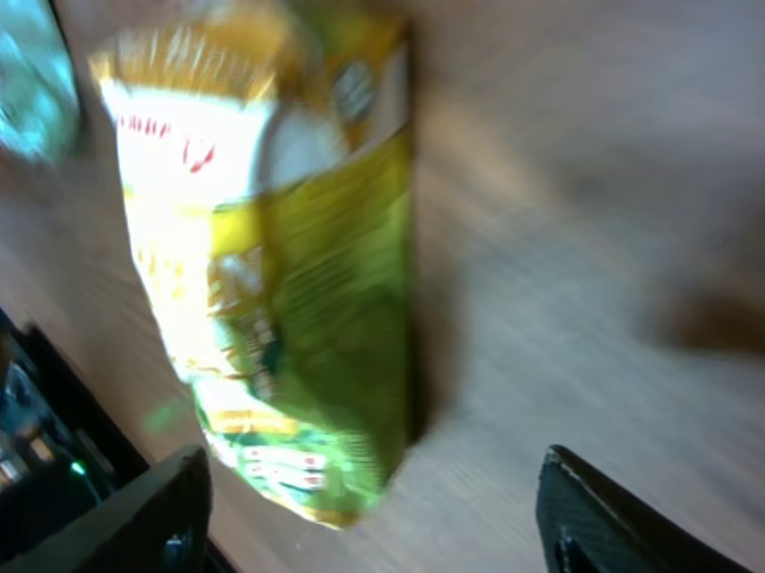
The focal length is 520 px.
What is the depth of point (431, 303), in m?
0.138
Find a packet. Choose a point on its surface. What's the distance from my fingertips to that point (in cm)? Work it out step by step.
Where the fingertips would meet: at (370, 473), depth ≈ 9.5 cm
Packet: at (254, 93), depth ≈ 8.7 cm
Forward = object depth − fingertip depth = 8.7 − 9.5 = -0.8 cm
Right of the fingertips ≈ -1.9 cm
Down from the fingertips ≈ -6.7 cm
Distance = √(forward² + right² + down²) = √((-0.8)² + (-1.9)² + (-6.7)²) = 7.0 cm
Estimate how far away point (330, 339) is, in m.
0.121
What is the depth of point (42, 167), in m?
0.290
